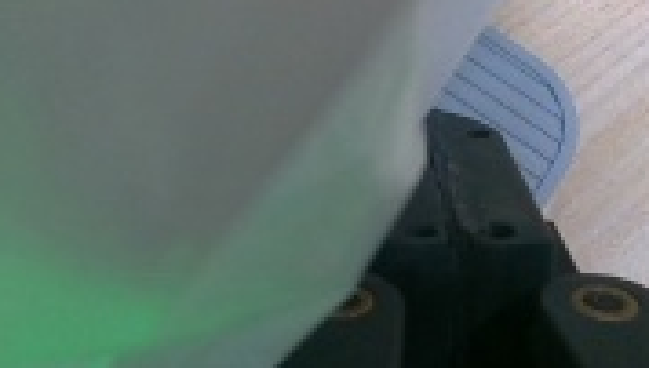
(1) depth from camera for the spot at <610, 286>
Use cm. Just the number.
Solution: 7
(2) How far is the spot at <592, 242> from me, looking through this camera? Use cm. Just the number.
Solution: 12
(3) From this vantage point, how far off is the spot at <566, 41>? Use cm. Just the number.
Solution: 13
